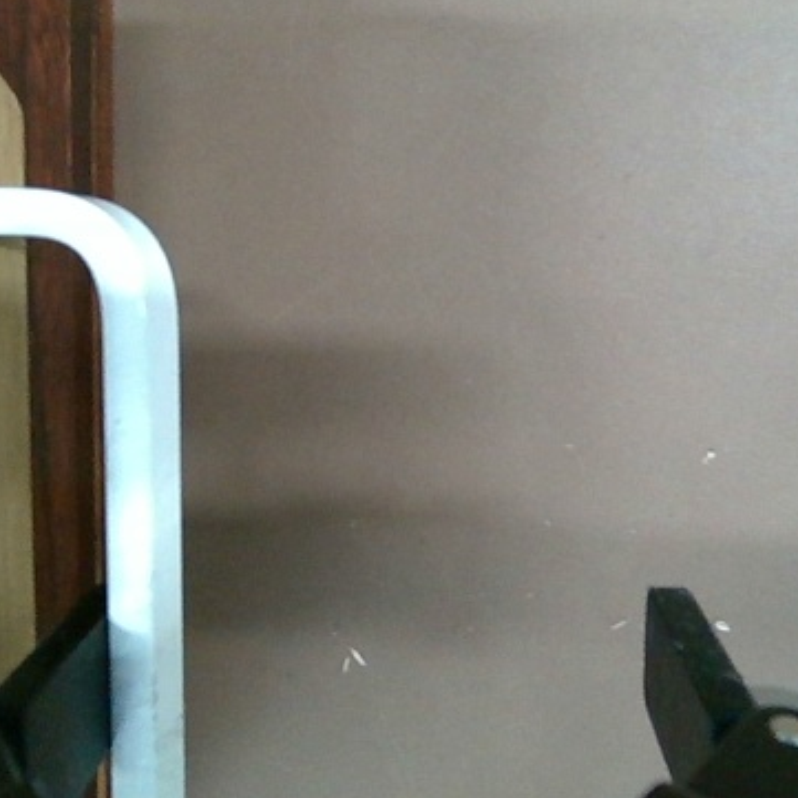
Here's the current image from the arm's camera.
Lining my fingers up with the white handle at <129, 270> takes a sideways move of 37 millimetres left.
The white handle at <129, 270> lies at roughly 127 millimetres from the camera.
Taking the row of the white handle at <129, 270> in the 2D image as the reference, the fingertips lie below it.
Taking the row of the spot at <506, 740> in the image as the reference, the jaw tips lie above it.
